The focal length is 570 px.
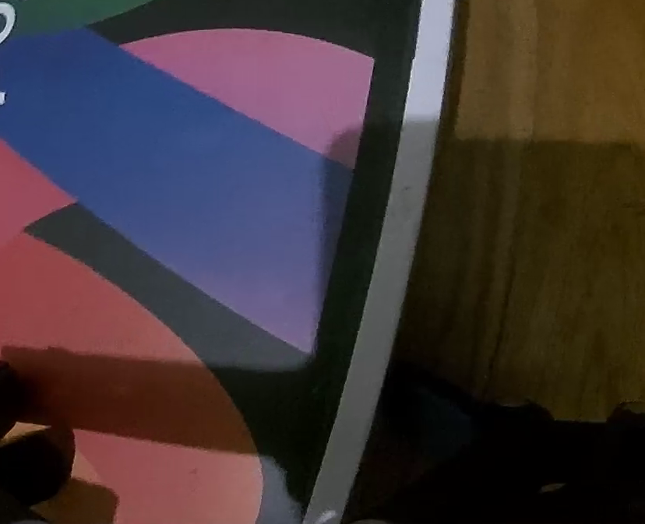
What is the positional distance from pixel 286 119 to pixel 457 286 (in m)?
0.075

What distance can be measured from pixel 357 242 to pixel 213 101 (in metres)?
0.045

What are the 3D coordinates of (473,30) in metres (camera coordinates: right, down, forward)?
(0.051, -0.072, 0.172)

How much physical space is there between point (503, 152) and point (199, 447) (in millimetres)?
119

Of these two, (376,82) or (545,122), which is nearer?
(376,82)

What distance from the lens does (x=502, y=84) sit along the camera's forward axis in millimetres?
169

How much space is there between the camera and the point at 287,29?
0.123m

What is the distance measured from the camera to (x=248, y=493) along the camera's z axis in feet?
0.384

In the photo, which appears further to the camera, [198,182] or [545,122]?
[545,122]

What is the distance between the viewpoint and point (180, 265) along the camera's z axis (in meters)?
0.122

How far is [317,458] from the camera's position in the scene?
115 mm

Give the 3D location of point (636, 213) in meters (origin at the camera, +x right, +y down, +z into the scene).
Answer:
(0.098, -0.013, 0.160)

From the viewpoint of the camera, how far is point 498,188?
6.57 inches

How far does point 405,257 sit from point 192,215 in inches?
1.82

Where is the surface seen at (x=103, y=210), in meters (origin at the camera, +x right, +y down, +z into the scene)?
(-0.050, -0.012, 0.126)

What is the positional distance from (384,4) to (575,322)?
10.4 cm

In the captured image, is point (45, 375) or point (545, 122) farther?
point (545, 122)

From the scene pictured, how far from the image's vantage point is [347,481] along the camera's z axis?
113 millimetres

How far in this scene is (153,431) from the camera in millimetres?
121

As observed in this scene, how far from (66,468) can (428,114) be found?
0.378ft

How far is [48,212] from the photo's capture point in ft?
0.419
